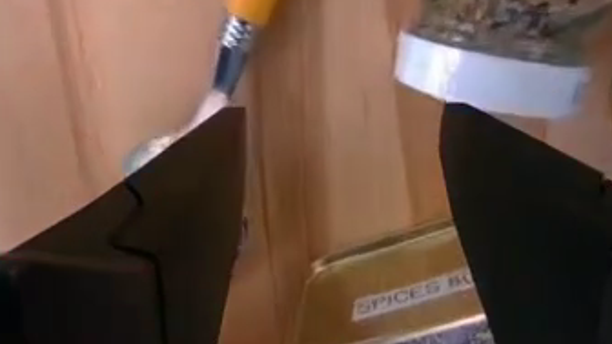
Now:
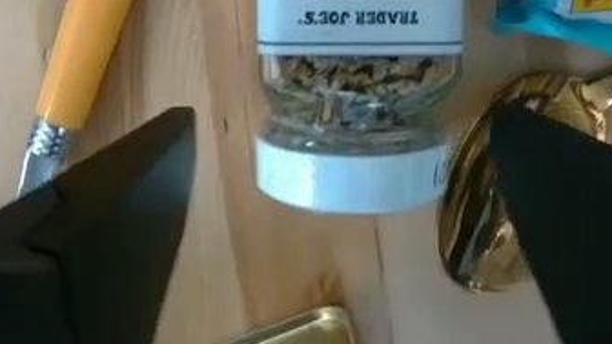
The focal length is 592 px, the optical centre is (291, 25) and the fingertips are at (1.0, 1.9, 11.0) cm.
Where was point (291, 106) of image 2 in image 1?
[446, 2]
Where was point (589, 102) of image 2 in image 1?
out of view
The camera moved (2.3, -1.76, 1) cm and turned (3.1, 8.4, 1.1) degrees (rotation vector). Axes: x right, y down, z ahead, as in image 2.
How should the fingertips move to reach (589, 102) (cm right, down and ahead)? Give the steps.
In image 1: out of view, so can't triangulate
Depth by eye ≈ 15.4 cm
Right of the camera = (x − centre x) × depth ÷ focal length = (589 − 291) × 15.4 ÷ 592 = 7.8 cm
Down from the camera = (y − centre y) × depth ÷ focal length = (102 − 25) × 15.4 ÷ 592 = 2.0 cm
Offset = (right, down, depth) − fingertips = (7.8, 2.0, 15.4) − (1.0, 1.9, 11.0) = (6.8, 0.1, 4.4) cm
Between the fingers? no
